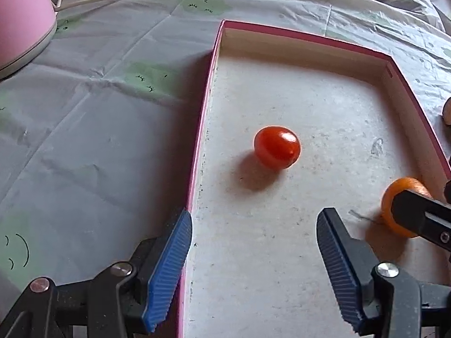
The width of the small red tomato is 0.030 m.
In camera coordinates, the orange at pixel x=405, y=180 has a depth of 0.171 m.
